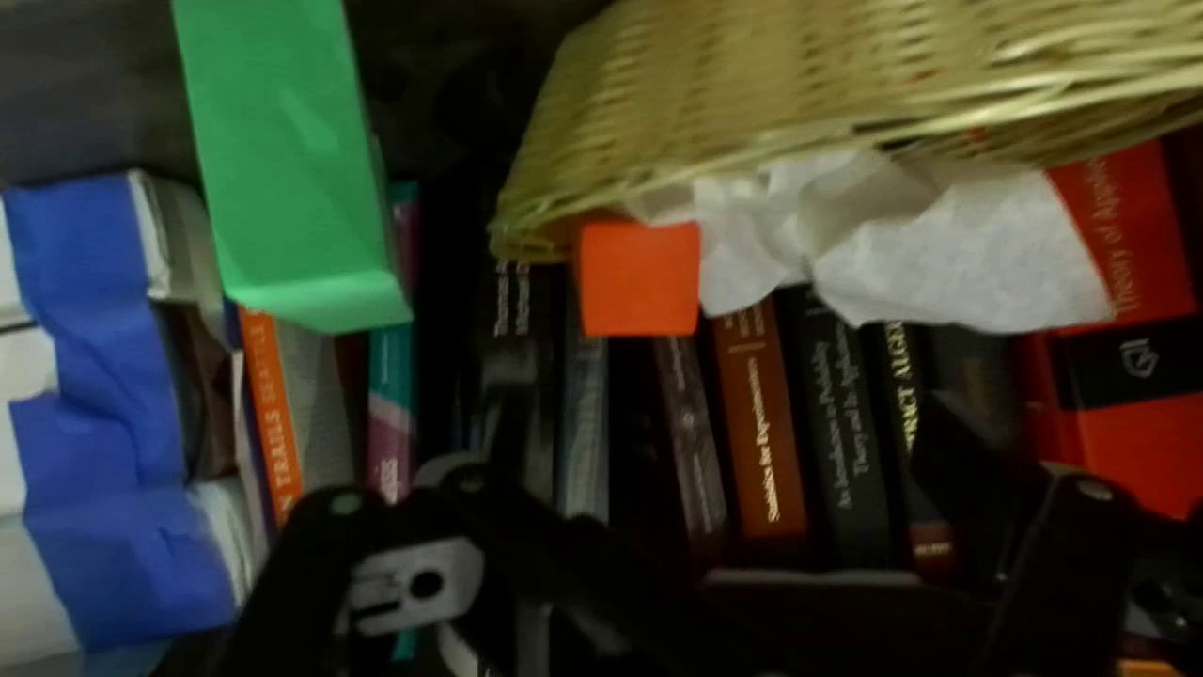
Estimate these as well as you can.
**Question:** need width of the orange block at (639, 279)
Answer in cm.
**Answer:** 4 centimetres

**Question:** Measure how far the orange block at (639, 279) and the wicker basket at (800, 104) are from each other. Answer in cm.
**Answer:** 7 centimetres

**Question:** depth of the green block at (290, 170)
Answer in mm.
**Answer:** 155 millimetres

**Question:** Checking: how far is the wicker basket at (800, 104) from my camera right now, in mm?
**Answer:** 147 millimetres

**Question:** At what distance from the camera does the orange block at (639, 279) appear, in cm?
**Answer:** 21 centimetres

